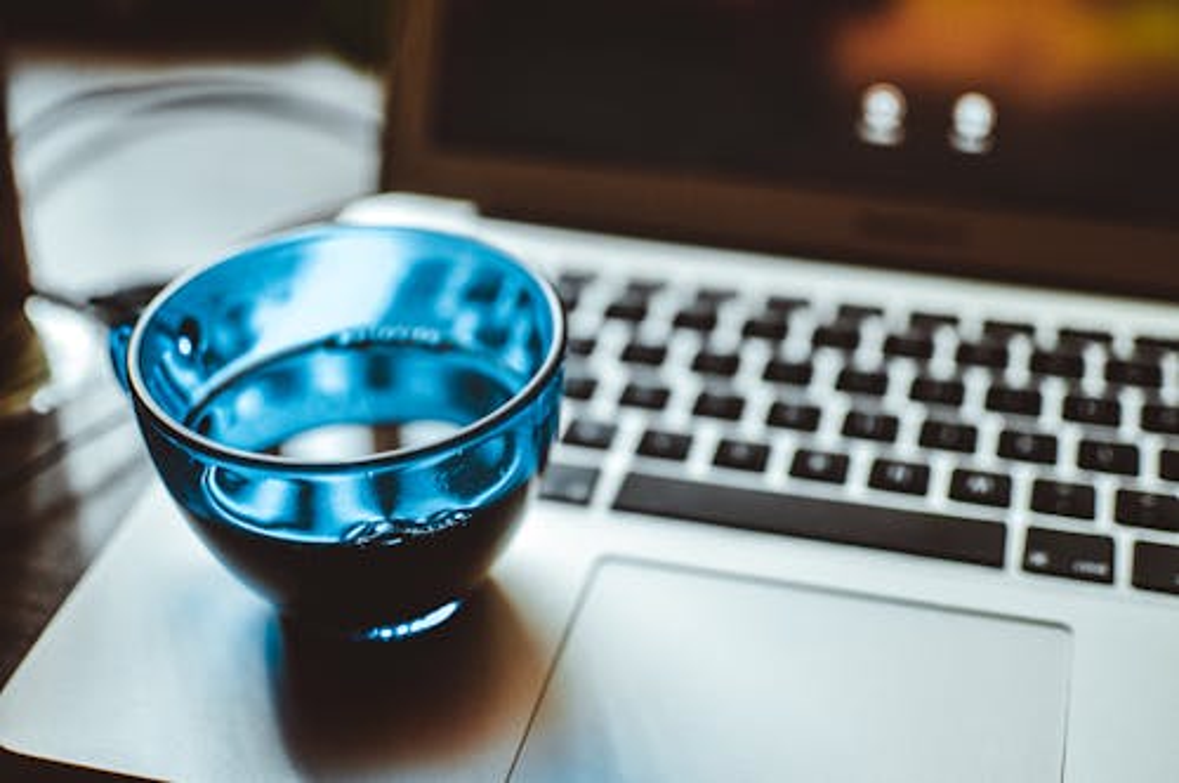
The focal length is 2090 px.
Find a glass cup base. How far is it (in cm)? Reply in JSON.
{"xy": [376, 630], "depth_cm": 45.3}
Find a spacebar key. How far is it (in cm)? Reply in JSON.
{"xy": [817, 520], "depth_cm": 48.6}
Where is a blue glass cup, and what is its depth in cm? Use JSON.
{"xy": [371, 409], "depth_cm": 49.8}
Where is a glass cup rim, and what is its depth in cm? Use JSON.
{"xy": [371, 458], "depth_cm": 40.7}
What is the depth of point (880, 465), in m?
0.50
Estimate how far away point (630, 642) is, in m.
0.46
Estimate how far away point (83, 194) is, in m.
0.67
